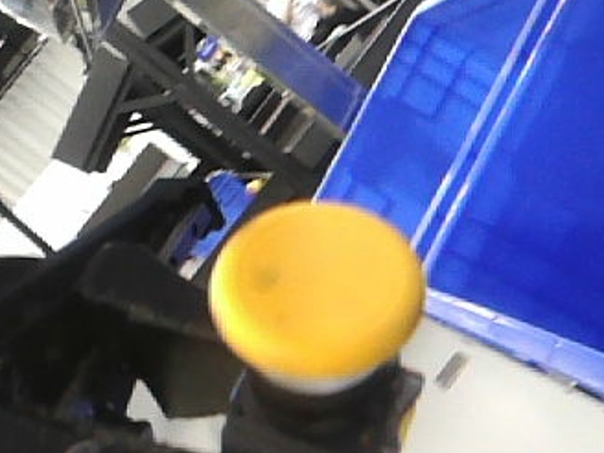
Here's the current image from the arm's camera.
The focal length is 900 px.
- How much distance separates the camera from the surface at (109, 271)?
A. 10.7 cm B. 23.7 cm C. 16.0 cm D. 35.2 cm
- B
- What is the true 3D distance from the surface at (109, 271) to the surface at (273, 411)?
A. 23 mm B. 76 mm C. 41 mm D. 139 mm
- B
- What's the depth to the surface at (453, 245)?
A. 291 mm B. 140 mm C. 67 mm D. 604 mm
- D
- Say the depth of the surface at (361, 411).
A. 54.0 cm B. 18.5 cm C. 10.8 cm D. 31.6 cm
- B
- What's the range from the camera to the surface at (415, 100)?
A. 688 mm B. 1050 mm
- B
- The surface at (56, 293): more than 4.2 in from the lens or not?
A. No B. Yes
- B
